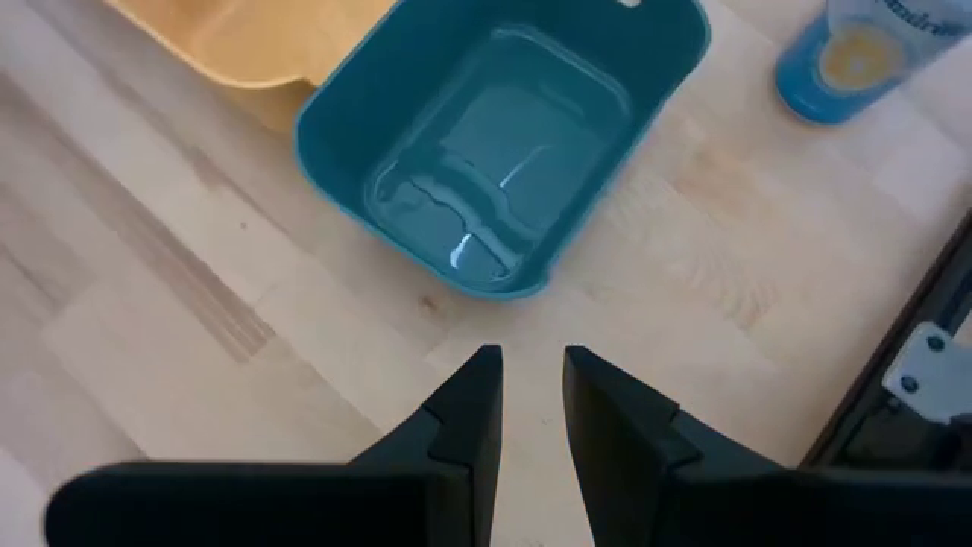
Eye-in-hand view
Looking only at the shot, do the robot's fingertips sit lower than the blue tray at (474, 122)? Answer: Yes.
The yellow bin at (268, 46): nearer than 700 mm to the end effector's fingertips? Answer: yes
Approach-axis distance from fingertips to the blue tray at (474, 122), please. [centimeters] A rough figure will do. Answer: 24 cm.
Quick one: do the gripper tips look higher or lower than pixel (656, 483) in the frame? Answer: In the frame, the gripper tips appear higher than pixel (656, 483).
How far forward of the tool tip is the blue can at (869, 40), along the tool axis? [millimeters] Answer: 200 mm or so.
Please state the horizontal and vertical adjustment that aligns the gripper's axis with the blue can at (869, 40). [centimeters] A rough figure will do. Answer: The sideways and vertical offset from the gripper's axis to the blue can at (869, 40) is 20 cm right and 8 cm up.
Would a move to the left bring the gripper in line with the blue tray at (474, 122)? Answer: yes
